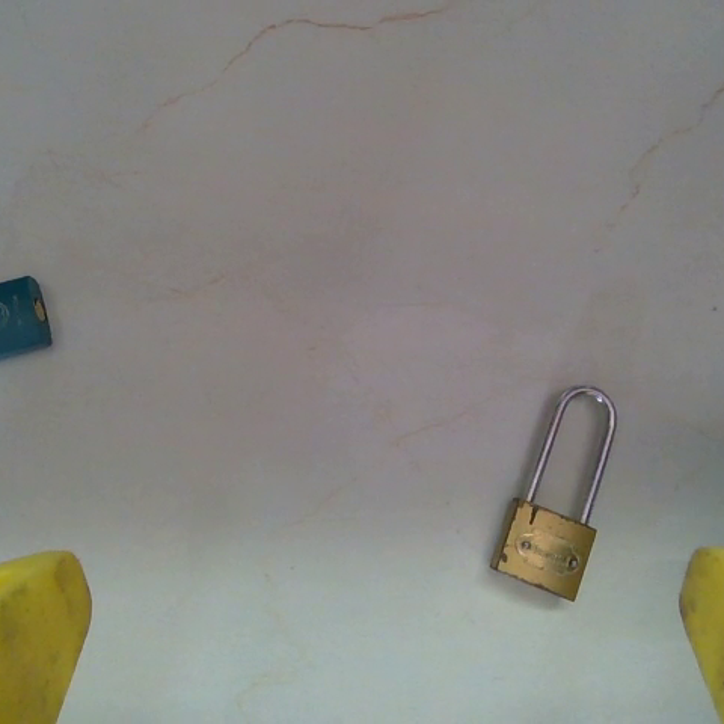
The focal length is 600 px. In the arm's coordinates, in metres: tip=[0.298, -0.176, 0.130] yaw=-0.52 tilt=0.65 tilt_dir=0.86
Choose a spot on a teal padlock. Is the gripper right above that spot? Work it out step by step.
Teal padlock: at (0, 320)
Going straight down, the gripper lands at: (335, 524)
Offset right in the image ≈ -0.111 m
Offset up in the image ≈ 0.068 m
Image right, in the arm's axes = (cos(yaw), sin(yaw)) = (cos(-0.52), sin(-0.52)) = (0.868, -0.497)
Image up, in the arm's axes = (-sin(yaw), cos(yaw)) = (0.497, 0.868)
Move = offset right × image right + offset up × image up = -0.111 × (0.868, -0.497) + 0.068 × (0.497, 0.868) = (-0.063, 0.114) m
Target = tip + move = (0.298, -0.176) + (-0.063, 0.114) = (0.235, -0.062) m
Distance to move = √((-0.063)² + 0.114²) = 0.130 m
Lined up (within 0.02 m)? 0.130 ≥ 0.02, so no
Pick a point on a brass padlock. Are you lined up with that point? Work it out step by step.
Brass padlock: at (548, 537)
Going straight down, the gripper lands at: (335, 524)
Offset right in the image ≈ 0.072 m
Offset up in the image ≈ -0.005 m
Image right, in the arm's axes = (cos(yaw), sin(yaw)) = (cos(-0.52), sin(-0.52)) = (0.868, -0.497)
Image up, in the arm's axes = (-sin(yaw), cos(yaw)) = (0.497, 0.868)
Move = offset right × image right + offset up × image up = 0.072 × (0.868, -0.497) + (-0.005) × (0.497, 0.868) = (0.060, -0.040) m
Target = tip + move = (0.298, -0.176) + (0.060, -0.040) = (0.358, -0.216) m
Distance to move = √(0.060² + (-0.040)²) = 0.072 m
Lined up (within 0.02 m)? 0.072 ≥ 0.02, so no
